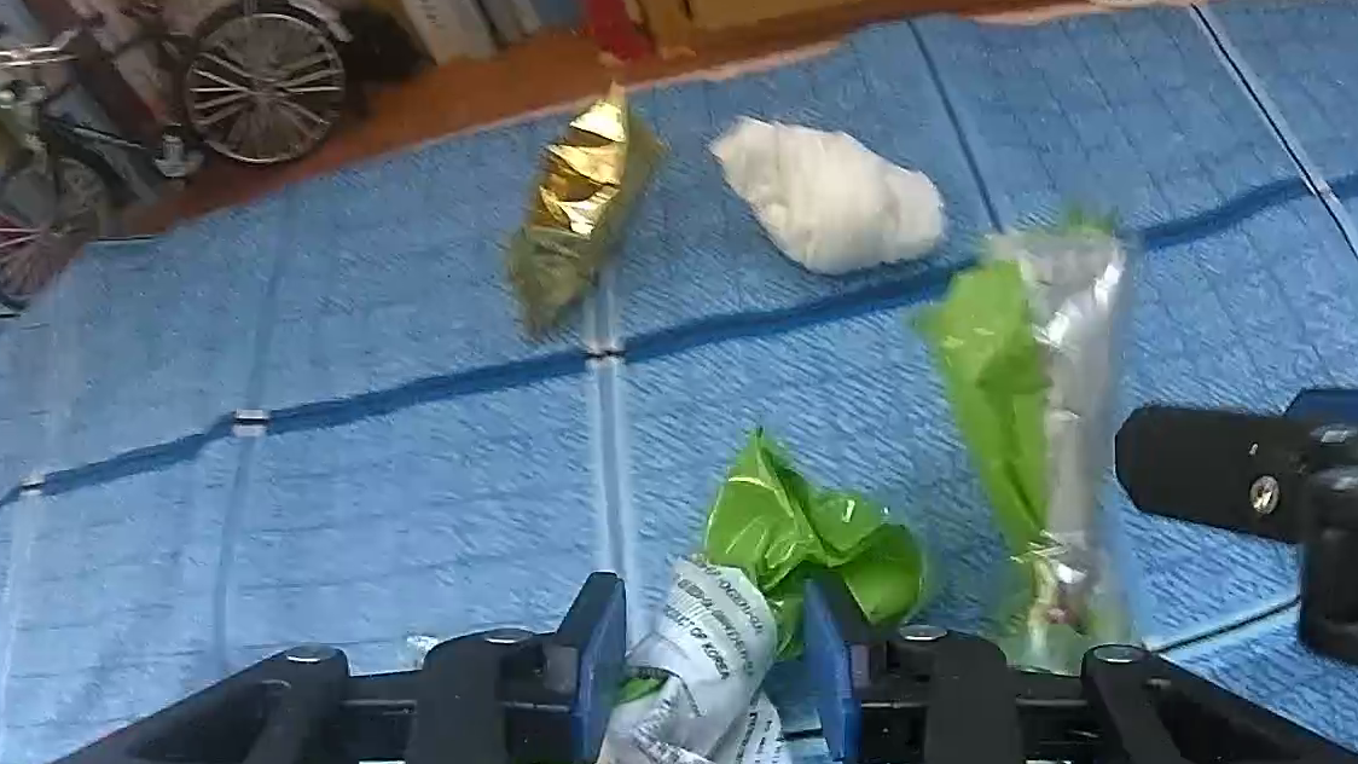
If the image were rotated 180 degrees in its own plane, which side of the model bicycle located at (253, 87) would the gold packet located at (602, 163) be on, right or left? left
Poking the gold packet located at (602, 163) so it drifts away from the model bicycle located at (253, 87): right or left side, as the camera sees it? left
